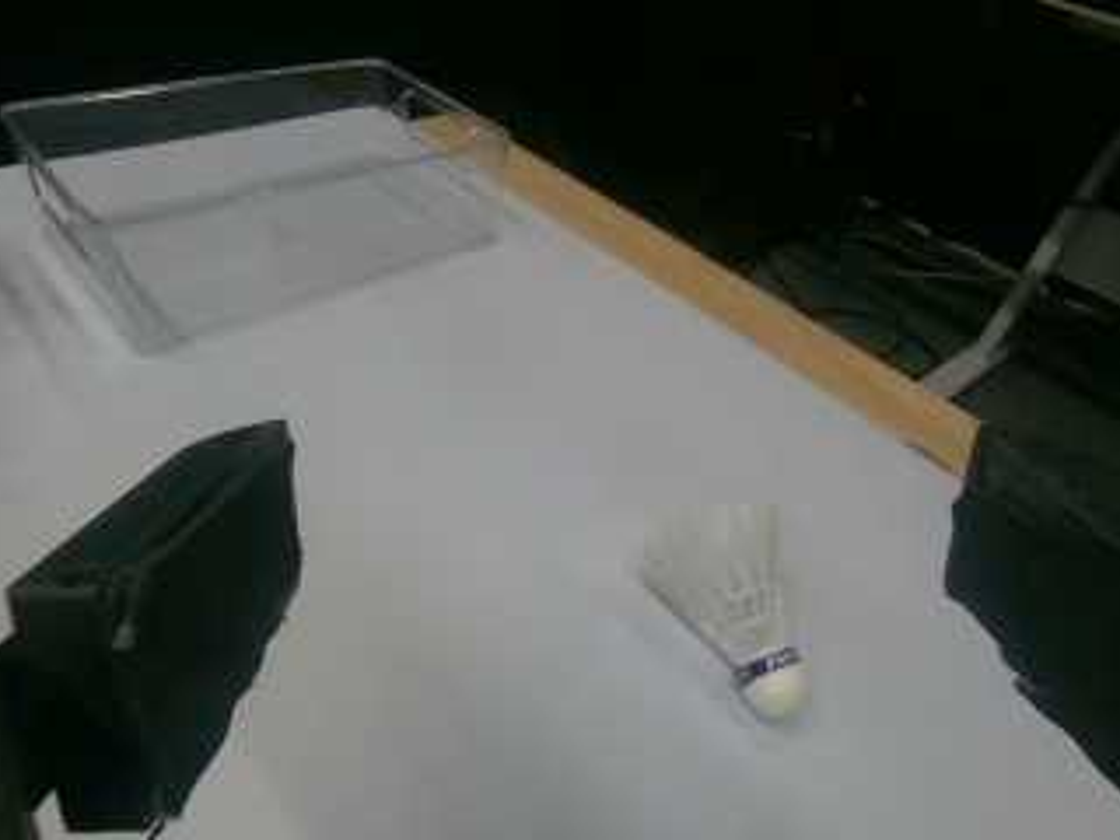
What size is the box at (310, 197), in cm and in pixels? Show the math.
Real size ≈ 26.4 cm
Edge pixels: (51, 232), (499, 173)
Size in the image = √((499 − 51)² + (232 − 173)²) = 452 px
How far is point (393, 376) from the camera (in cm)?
42.1
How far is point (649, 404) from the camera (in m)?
0.434
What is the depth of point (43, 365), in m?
0.388
